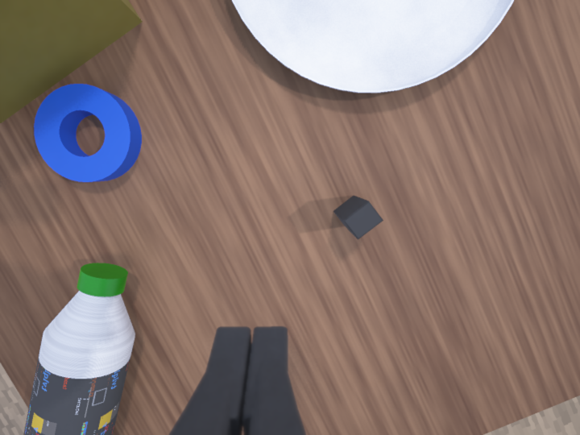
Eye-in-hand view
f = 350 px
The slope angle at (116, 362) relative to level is 65°.
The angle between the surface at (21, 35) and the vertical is 0°.
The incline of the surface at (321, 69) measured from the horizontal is 25°.
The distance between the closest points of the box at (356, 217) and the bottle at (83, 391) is 155 mm.
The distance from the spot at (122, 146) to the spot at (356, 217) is 169 mm.
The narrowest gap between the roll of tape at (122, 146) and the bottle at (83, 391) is 58 mm.
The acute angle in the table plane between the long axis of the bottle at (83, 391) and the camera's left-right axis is 75°.
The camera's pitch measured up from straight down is 7°.
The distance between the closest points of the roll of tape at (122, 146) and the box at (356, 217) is 153 mm.
